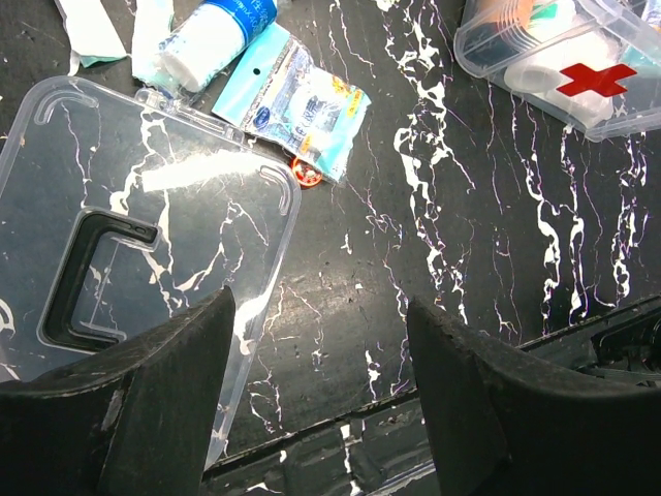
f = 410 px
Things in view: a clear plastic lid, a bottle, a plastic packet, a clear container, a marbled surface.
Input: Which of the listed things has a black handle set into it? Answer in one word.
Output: Lid
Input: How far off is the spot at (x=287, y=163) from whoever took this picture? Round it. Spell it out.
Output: Twenty-nine centimetres
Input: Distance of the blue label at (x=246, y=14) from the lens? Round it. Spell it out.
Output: Twenty-four centimetres
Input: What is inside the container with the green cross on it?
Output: The cross on the container is red, not green, and there are white items inside it.
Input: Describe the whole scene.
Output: Several items lie on a shiny black surface with white marble-like veins. A transparent lid is on the left, with a bottle and a plastic packet near its top edge, and a clear container of supplies sits at the top right. Two dark gripper fingers reach in from the bottom.
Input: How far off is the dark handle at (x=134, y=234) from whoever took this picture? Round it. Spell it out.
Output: Twenty-four centimetres
